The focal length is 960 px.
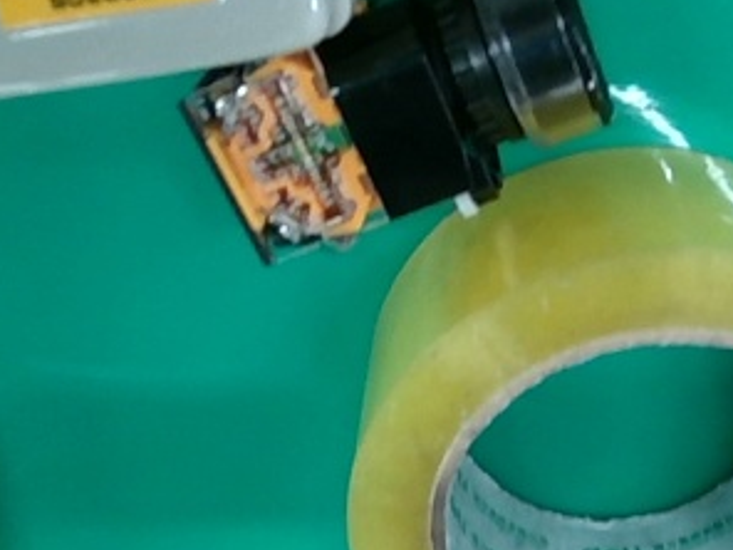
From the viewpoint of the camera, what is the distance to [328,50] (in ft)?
0.51

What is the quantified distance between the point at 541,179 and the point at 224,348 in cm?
7.8

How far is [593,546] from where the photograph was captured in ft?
0.71

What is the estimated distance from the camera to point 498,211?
0.576 ft

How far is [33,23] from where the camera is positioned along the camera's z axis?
0.441 ft

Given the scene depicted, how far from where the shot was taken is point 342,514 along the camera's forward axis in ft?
0.75

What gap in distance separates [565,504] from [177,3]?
14.8cm

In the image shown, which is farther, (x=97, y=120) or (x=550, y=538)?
(x=550, y=538)

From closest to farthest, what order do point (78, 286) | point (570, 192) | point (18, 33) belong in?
point (18, 33), point (570, 192), point (78, 286)

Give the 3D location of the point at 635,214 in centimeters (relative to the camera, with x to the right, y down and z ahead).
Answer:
(4.4, -1.0, 15.7)

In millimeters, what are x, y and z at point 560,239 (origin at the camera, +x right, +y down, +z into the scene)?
(32, -6, 156)

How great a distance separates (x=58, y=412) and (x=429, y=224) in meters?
0.10

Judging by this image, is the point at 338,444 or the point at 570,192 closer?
the point at 570,192

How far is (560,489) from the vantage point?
223 millimetres

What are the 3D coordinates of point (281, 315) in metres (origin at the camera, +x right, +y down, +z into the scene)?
(-0.018, 0.009, 0.206)

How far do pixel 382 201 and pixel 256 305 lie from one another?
0.176 ft

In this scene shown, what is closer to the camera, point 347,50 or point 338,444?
point 347,50

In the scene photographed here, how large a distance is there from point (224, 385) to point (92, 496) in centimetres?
4.7

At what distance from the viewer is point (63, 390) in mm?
217

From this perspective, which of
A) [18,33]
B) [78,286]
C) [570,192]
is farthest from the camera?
[78,286]

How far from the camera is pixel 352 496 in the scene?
16.7cm

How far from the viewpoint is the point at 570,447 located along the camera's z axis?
0.22 meters

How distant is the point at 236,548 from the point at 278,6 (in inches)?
5.76
